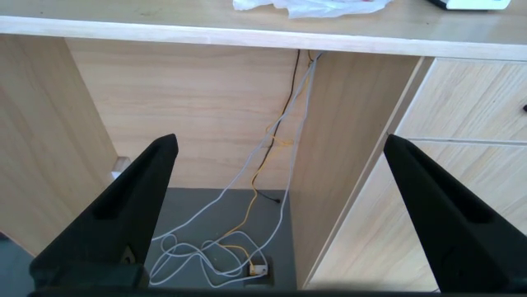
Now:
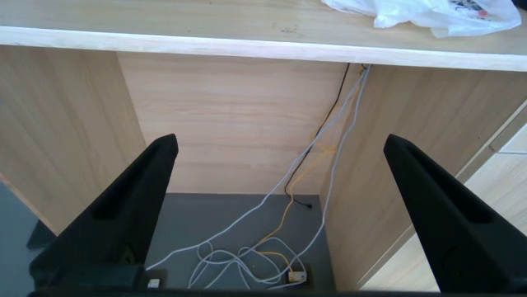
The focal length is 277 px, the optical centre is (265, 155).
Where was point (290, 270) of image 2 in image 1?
[250, 263]
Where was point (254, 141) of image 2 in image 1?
[215, 135]
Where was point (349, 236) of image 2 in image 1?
[305, 229]
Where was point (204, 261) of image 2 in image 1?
[167, 253]
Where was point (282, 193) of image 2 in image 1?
[251, 188]
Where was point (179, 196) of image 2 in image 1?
hidden
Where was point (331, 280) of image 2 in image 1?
[292, 274]
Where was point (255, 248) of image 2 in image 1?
[219, 242]
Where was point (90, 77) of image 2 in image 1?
[32, 67]
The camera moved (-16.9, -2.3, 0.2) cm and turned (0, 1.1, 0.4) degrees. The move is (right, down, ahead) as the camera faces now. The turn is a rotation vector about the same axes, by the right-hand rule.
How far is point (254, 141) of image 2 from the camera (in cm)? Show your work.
Match in image 1: (215, 135)
Lens distortion: small
Corrected for the turn = (215, 135) rotated by (0, -1.1, -0.4) degrees = (209, 135)
Parallax in x = 209 - 254 = -45 px
Pixels from centre = 209 - 265 = -56 px
Depth = (focal length · move right - pixels from centre · move ahead) / parallax = (277 · (-16.9) - (-56) · 0.2) / (-45) = (-4681.3 - (-11.2)) / (-45) = -4670.1 / (-45) = 103.8 cm
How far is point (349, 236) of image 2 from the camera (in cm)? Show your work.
Match in image 1: (305, 229)
Lens distortion: small
Corrected for the turn = (305, 229) rotated by (0, -1.1, -0.4) degrees = (300, 229)
Parallax in x = 300 - 349 = -49 px
Pixels from centre = 300 - 265 = 35 px
Depth = (focal length · move right - pixels from centre · move ahead) / parallax = (277 · (-16.9) - 35 · 0.2) / (-49) = (-4681.3 - 7) / (-49) = -4688.3 / (-49) = 95.7 cm
